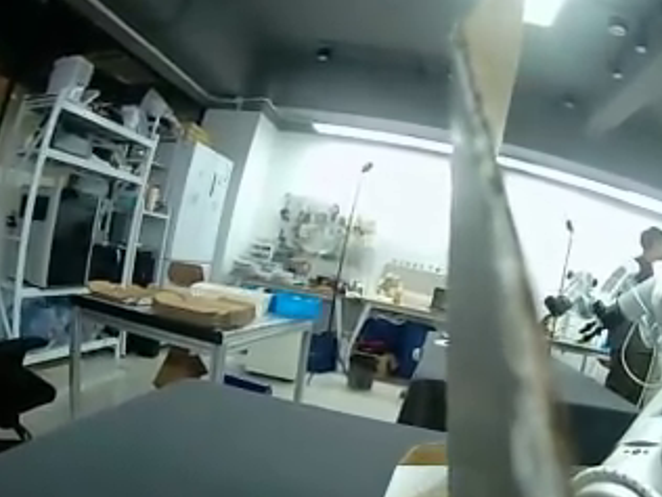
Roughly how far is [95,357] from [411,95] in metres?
3.917

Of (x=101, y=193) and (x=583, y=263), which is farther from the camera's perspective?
(x=583, y=263)

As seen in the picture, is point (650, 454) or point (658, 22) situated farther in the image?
point (658, 22)

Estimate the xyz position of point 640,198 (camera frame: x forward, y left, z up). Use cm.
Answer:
(410.8, -341.5, 72.3)

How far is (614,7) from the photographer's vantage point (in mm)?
2414

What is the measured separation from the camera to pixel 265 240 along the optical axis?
5.147 m

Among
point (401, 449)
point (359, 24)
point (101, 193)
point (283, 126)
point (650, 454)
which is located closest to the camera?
point (650, 454)

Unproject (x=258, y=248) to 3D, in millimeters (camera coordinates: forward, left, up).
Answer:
(5047, 837, 19)

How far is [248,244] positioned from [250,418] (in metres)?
4.515

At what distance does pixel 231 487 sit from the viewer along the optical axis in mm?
424

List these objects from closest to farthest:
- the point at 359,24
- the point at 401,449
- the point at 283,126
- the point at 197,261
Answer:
the point at 401,449 → the point at 359,24 → the point at 197,261 → the point at 283,126

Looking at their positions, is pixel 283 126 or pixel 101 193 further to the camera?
pixel 283 126

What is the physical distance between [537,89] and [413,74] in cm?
132.6

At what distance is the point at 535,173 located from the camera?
183.45 inches

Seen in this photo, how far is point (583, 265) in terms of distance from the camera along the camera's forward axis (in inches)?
173.99

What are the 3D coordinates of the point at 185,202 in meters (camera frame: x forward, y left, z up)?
(3.870, 1.343, 0.450)

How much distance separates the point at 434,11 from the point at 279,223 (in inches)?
112.10

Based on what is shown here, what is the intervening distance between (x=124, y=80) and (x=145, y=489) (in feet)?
17.238

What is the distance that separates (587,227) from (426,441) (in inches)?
188.52

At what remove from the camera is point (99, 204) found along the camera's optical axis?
9.376 ft

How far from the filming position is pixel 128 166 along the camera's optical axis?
3.342m

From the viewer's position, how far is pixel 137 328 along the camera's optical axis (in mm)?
1435

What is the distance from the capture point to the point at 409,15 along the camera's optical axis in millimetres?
3520
